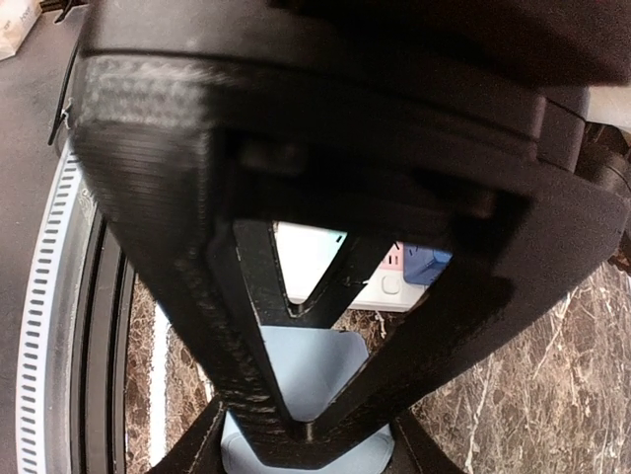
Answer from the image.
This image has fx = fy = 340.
(1) Could you estimate how far point <385, 451> is from the camera in centimetres?
Solution: roughly 7.4 cm
(2) Depth of point <31, 280> minus depth of point <379, 435> in centimetres?
Solution: roughly 19.4 cm
(3) Need depth of point <169, 331> from the camera. Give it in centimetres.
Solution: roughly 27.8 cm
(4) Farther one, point <22, 349> or point <179, 214>?
Solution: point <22, 349>
(5) Depth reading at point <489, 243> in centimetres?
Solution: roughly 3.3 cm
(6) How far is point <169, 331> located from point <31, 280> in centimetres?
Solution: roughly 16.6 cm
